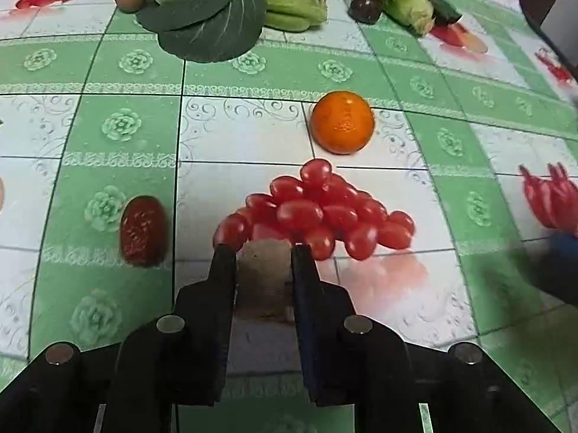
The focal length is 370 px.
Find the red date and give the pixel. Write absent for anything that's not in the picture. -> (142,229)
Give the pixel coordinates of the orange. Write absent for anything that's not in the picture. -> (342,122)
